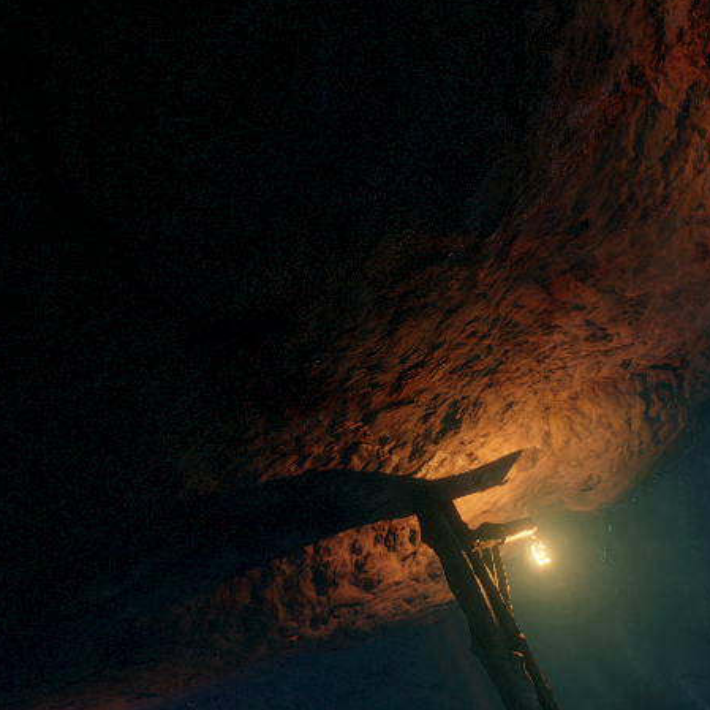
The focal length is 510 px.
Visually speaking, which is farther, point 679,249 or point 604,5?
point 679,249

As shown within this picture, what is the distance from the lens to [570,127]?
3.59 metres

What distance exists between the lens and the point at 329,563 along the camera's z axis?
679 centimetres

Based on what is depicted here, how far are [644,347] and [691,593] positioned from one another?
300 inches

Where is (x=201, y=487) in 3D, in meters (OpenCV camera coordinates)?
(-1.23, 1.09, 4.36)

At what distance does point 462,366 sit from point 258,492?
2.37 meters

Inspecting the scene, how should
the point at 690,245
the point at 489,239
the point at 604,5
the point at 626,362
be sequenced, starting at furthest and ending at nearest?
the point at 626,362
the point at 690,245
the point at 489,239
the point at 604,5

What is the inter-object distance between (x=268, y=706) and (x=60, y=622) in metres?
8.23

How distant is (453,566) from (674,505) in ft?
29.6

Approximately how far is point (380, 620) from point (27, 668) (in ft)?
15.7

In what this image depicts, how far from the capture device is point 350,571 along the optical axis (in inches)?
278

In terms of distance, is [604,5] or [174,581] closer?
[604,5]

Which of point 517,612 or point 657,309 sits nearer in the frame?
point 657,309

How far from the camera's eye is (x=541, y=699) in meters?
4.89

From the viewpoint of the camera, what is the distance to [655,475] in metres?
9.46

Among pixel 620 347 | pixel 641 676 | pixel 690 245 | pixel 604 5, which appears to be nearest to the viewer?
pixel 604 5

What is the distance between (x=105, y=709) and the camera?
28.0 feet

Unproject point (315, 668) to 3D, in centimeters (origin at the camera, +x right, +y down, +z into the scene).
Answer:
(-81, 695, 1158)

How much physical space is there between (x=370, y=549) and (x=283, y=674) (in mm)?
6352

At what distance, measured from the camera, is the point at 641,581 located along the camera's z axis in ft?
35.3

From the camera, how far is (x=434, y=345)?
4484mm

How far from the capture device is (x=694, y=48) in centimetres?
370

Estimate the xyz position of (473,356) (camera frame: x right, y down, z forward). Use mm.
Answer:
(1265, 13, 5205)
